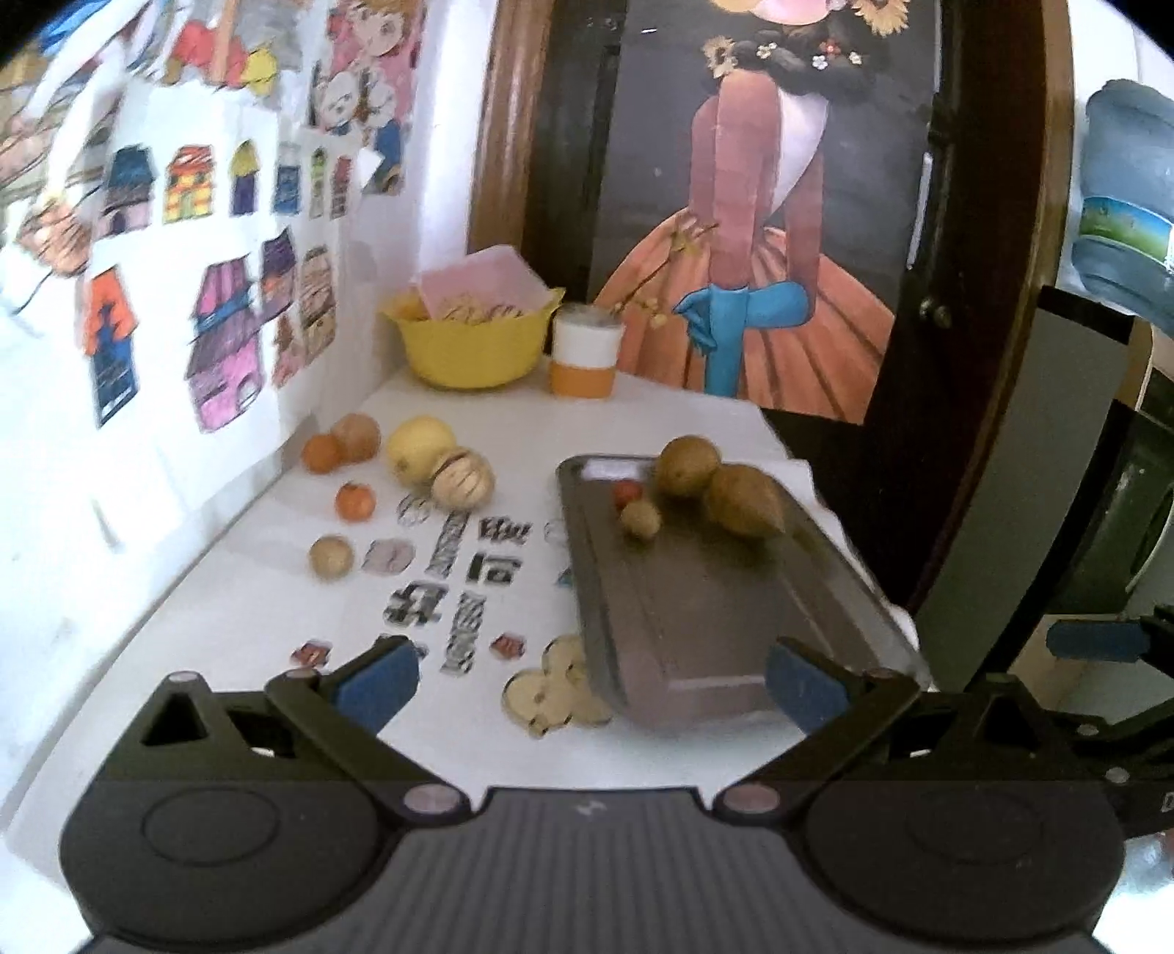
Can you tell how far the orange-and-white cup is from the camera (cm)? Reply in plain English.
From where the picture was taken, the orange-and-white cup is about 60.7 cm away.
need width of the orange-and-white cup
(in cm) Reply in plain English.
The orange-and-white cup measures 7.7 cm across.
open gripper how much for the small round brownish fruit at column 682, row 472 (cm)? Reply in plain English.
The small round brownish fruit at column 682, row 472 is roughly 4.6 cm across.
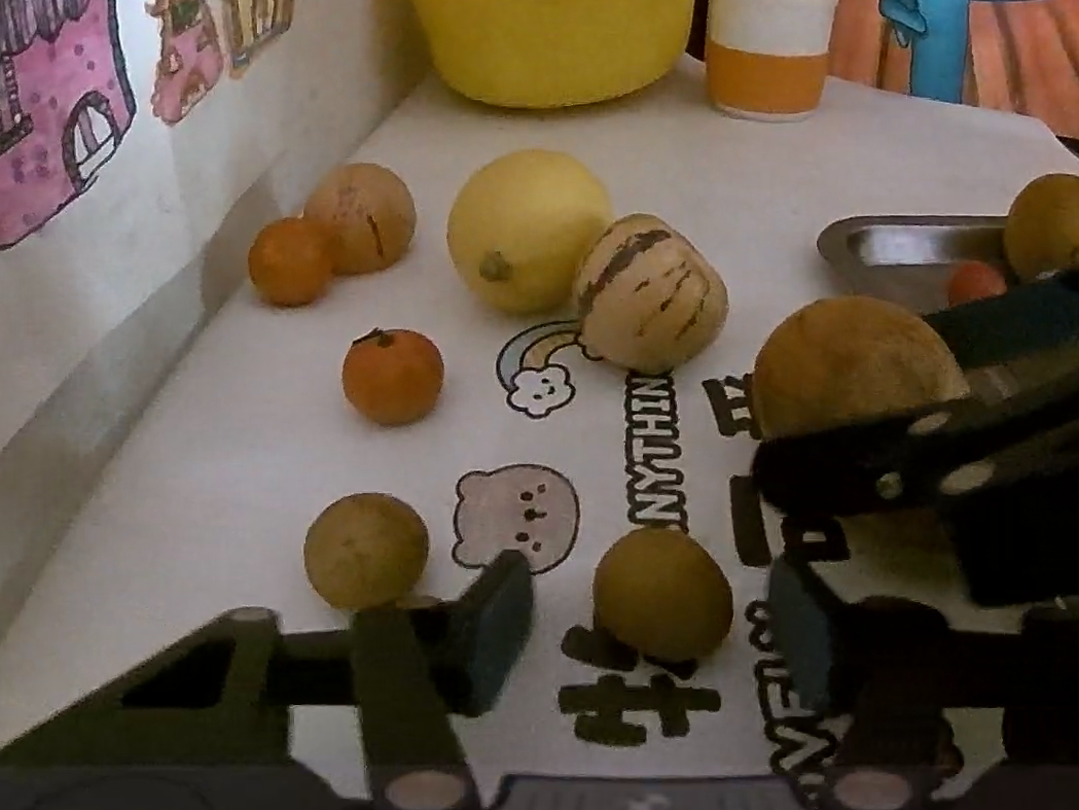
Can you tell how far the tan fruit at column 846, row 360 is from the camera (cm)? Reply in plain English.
From where the picture was taken, the tan fruit at column 846, row 360 is about 17.3 cm away.
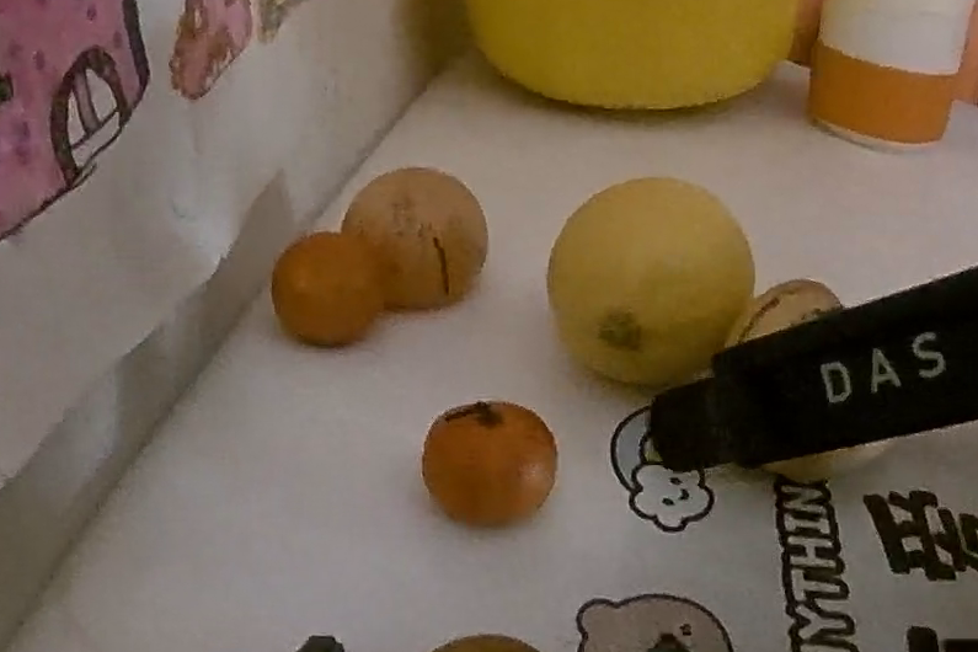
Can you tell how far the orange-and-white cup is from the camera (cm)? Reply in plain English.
From where the picture was taken, the orange-and-white cup is about 38.3 cm away.
